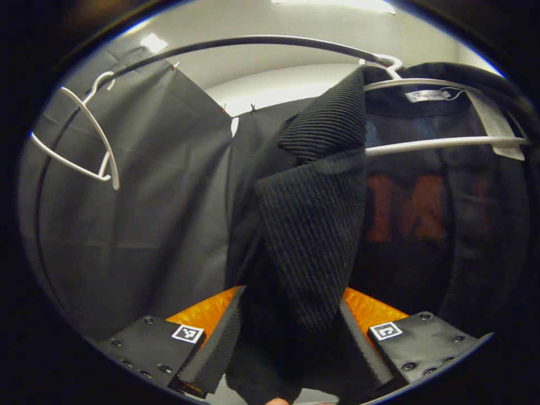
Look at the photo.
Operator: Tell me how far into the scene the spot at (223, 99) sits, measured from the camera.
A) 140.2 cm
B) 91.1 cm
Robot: A
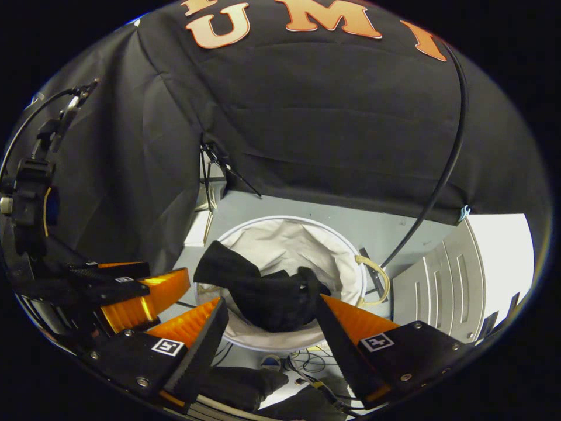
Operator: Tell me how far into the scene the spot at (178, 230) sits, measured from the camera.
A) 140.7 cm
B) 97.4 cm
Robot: B
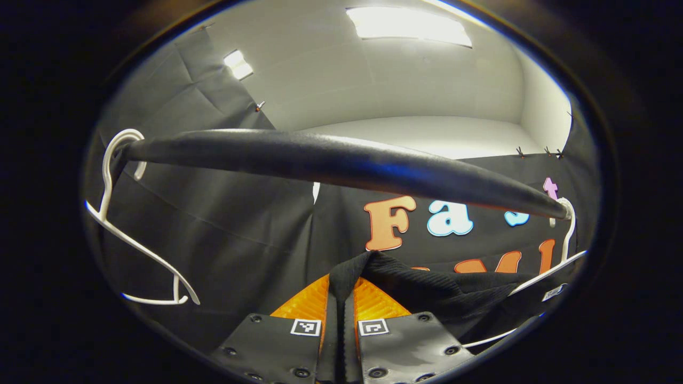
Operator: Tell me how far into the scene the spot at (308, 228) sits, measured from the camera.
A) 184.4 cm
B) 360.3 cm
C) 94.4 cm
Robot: C
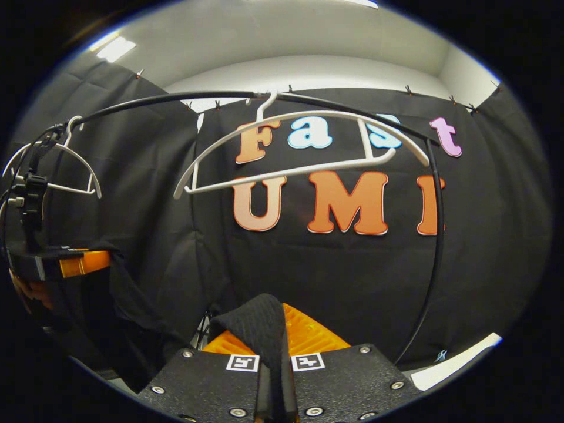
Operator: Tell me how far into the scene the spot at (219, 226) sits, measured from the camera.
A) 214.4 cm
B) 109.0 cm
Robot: B
